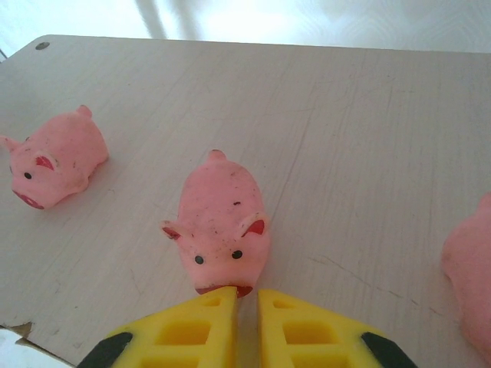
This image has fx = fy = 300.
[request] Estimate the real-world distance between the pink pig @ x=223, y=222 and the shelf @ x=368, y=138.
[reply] 8 centimetres
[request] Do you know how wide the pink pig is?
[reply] 3 centimetres
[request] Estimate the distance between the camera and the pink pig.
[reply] 9 centimetres
